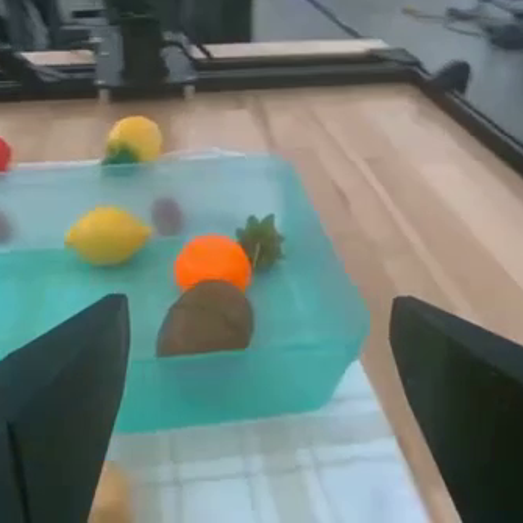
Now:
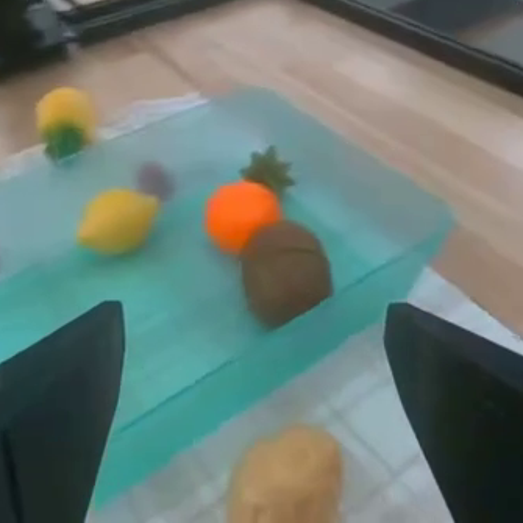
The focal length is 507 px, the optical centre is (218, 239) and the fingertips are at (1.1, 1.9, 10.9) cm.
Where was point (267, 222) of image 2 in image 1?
[222, 280]
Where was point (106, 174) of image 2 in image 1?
[130, 196]
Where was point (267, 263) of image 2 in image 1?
[188, 310]
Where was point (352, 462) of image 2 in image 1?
out of view
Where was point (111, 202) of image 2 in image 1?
[102, 218]
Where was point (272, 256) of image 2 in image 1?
[189, 306]
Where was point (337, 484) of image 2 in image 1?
out of view
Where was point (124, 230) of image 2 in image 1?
[105, 245]
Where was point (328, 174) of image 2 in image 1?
[310, 259]
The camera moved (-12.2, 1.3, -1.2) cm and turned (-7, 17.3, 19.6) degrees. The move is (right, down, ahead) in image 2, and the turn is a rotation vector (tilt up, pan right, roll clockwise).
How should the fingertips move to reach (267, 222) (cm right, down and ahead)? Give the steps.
Match in image 1: (222, 280)
Lens distortion: small
With the camera's turn undone = (222, 280) rotated by (7, -17.3, -19.6) degrees = (71, 242)
Shift in x = 71 − 267 = -196 px
Pixels from centre = 71 − 218 = -147 px
Depth = (focal length × move right − pixels from centre × move ahead) ÷ shift = (507 × (-12.2) − (-147) × (-1.2)) ÷ (-196) = (-6185.4 − 176.4) ÷ (-196) = -6361.8 ÷ (-196) = 32.5 cm
Right of the camera = (x − centre x) × depth ÷ focal length = (267 − 218) × 32.5 ÷ 507 = 3.1 cm
Down from the camera = (y − centre y) × depth ÷ focal length = (222 − 239) × 32.5 ÷ 507 = -1.1 cm
From the fingertips = (right, down, depth) − fingertips = (3.1, -1.1, 32.5) − (1.1, 1.9, 10.9) = (2.0, -3.0, 21.6) cm
Between the fingers? no
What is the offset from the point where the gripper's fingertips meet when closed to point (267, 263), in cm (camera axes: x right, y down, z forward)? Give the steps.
Match in image 1: (188, 310)
Lens distortion: small
With the camera's turn undone = (188, 310) rotated by (7, -17.3, -19.6) degrees = (48, 284)
Shift in x = 48 − 267 = -219 px
Pixels from centre = 48 − 218 = -170 px
Depth = (focal length × move right − pixels from centre × move ahead) ÷ shift = (507 × (-12.2) − (-170) × (-1.2)) ÷ (-219) = (-6185.4 − 204) ÷ (-219) = -6389.4 ÷ (-219) = 29.2 cm
Right of the camera = (x − centre x) × depth ÷ focal length = (267 − 218) × 29.2 ÷ 507 = 2.8 cm
Down from the camera = (y − centre y) × depth ÷ focal length = (263 − 239) × 29.2 ÷ 507 = 1.4 cm
From the fingertips = (right, down, depth) − fingertips = (2.8, 1.4, 29.2) − (1.1, 1.9, 10.9) = (1.7, -0.5, 18.3) cm
Between the fingers? no
